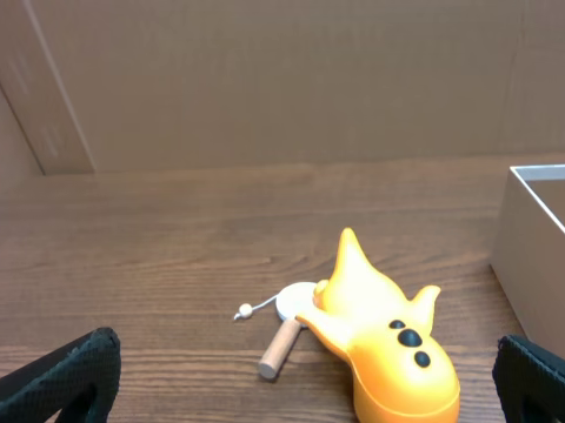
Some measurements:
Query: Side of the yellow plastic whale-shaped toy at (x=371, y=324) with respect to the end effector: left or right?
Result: right
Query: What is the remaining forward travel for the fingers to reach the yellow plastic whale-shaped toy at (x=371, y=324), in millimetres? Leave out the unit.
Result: 116
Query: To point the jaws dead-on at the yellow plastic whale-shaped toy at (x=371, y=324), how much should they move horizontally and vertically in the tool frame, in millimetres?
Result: right 39; down 98
